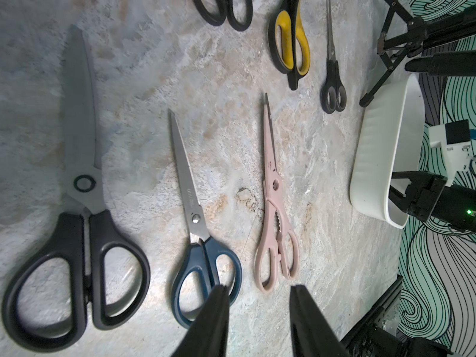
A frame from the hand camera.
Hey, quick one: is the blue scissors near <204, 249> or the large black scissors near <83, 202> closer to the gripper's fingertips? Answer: the blue scissors
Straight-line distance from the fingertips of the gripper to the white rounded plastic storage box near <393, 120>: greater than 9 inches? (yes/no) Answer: yes
